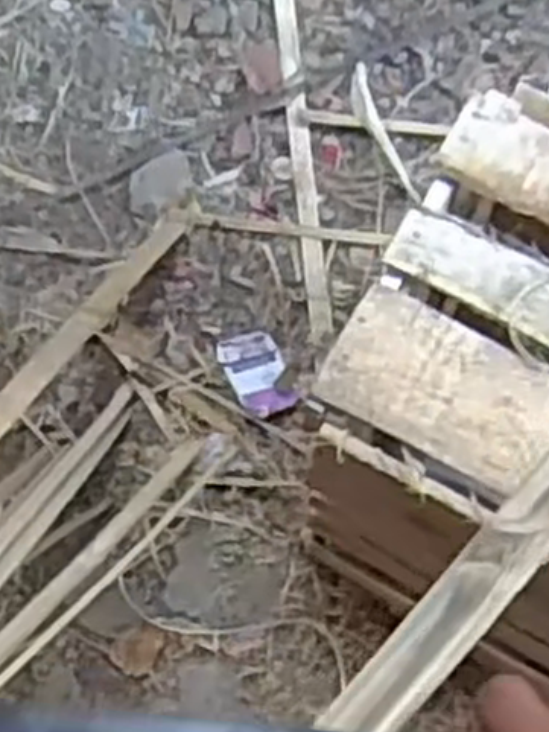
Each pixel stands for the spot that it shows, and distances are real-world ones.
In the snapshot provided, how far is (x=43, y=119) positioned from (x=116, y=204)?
0.145 metres

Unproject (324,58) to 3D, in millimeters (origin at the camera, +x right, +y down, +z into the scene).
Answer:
(57, -357, 1442)

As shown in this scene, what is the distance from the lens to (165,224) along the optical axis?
4.411ft

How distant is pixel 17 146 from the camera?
1392 millimetres

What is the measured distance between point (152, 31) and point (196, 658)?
759mm

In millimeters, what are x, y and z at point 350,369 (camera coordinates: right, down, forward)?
(55, 4, 853)

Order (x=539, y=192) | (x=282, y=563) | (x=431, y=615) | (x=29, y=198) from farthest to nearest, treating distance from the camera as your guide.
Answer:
(x=29, y=198) → (x=282, y=563) → (x=539, y=192) → (x=431, y=615)

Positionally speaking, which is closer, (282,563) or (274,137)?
(282,563)

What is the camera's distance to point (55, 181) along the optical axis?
1.379 metres

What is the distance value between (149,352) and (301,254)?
0.681 ft

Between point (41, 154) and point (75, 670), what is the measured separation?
608 mm

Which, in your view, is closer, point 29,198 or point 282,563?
point 282,563

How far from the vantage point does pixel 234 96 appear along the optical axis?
1423mm

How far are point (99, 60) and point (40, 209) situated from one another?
0.207 metres

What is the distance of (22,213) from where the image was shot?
1365 mm

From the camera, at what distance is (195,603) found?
1.196 metres

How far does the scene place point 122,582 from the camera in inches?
46.64

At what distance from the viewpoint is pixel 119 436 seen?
125.7 cm

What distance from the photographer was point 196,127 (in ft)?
4.616

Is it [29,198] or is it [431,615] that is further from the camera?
[29,198]

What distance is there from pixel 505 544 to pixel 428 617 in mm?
37

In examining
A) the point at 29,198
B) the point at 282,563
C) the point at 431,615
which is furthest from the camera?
the point at 29,198

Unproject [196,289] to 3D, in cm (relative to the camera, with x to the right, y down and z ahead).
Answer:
(-8.9, -8.3, 132.7)
